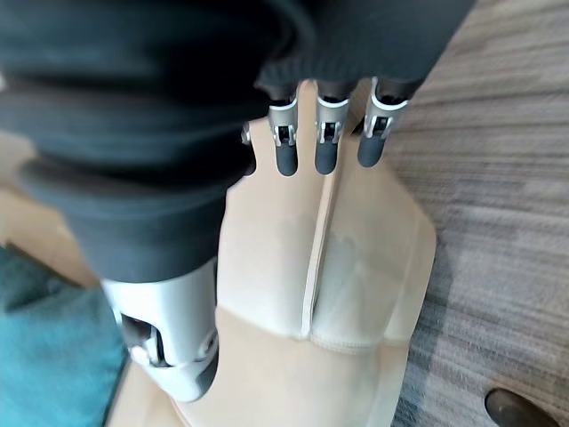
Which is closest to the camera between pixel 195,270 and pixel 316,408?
Pixel 195,270 is nearer the lens.

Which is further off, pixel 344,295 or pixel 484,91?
Probably pixel 484,91.

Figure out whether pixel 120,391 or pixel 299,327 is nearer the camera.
Pixel 299,327, it seems.

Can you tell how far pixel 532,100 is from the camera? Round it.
Its depth is about 55 centimetres.

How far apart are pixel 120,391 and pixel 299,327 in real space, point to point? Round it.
Roughly 39 centimetres in a straight line.

